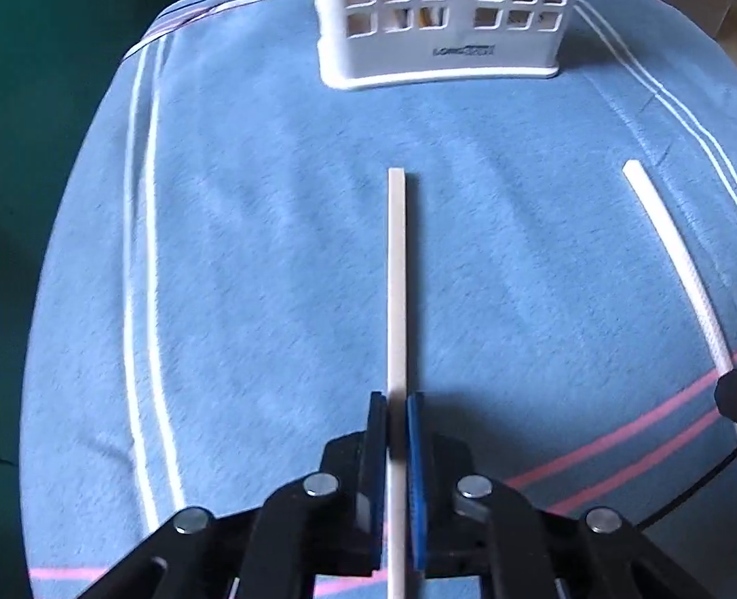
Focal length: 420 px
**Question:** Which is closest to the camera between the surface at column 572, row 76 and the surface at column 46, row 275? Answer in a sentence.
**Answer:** Of the surface at column 572, row 76 and the surface at column 46, row 275, the one in front from the camera's view is the surface at column 46, row 275.

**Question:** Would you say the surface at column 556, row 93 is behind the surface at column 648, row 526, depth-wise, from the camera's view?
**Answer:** yes

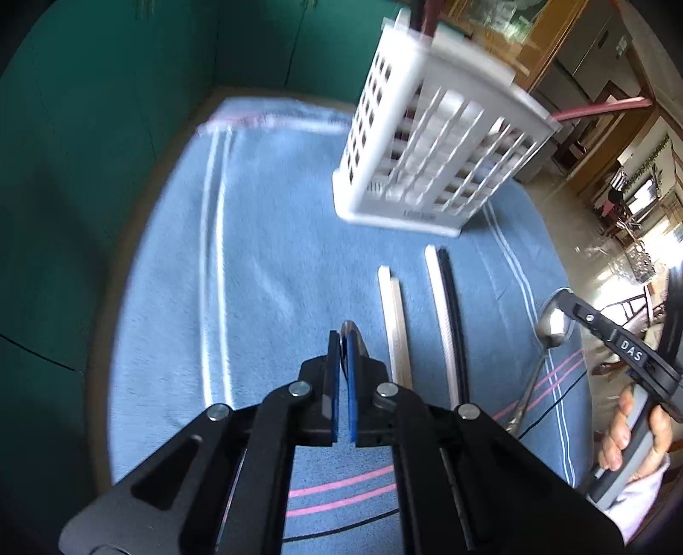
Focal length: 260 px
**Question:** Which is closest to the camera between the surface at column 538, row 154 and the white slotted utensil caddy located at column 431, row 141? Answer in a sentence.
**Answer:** Of the surface at column 538, row 154 and the white slotted utensil caddy located at column 431, row 141, the one in front from the camera's view is the white slotted utensil caddy located at column 431, row 141.

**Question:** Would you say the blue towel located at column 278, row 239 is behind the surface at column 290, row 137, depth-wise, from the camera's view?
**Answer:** no

